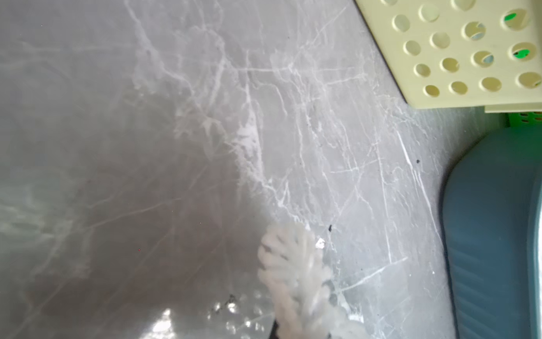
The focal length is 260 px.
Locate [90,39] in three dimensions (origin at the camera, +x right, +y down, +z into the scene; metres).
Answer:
(-0.057, -0.039, 0.089)

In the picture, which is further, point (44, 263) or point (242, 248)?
point (242, 248)

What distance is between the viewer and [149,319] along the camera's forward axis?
10.6 centimetres

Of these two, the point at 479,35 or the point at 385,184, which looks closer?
the point at 479,35

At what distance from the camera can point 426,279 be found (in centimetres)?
20.4

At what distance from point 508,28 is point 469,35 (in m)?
0.02

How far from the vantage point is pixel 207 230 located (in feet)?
0.37

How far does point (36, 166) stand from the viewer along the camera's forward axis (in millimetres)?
87

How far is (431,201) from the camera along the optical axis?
19.8cm

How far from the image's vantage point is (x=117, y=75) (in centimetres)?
9.4

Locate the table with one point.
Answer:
[137,90]

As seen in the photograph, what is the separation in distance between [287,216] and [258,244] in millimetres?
19

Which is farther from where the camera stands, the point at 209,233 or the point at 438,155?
the point at 438,155

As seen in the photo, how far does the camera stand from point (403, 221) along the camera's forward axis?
0.18 metres

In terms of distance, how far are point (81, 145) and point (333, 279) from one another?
132mm

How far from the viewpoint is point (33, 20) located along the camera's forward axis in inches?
3.26

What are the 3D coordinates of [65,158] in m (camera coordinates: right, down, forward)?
(-0.063, -0.003, 0.089)

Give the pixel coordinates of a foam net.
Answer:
(294, 277)

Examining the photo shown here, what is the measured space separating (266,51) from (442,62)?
0.09 meters
